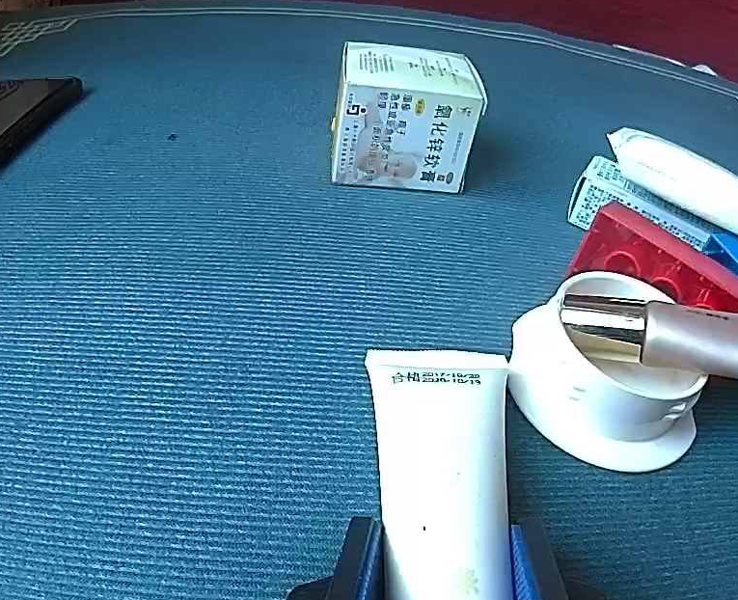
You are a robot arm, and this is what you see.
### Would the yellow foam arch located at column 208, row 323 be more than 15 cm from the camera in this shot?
not in frame

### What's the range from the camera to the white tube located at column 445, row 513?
around 10.9 cm

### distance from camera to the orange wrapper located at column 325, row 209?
orange wrapper not found

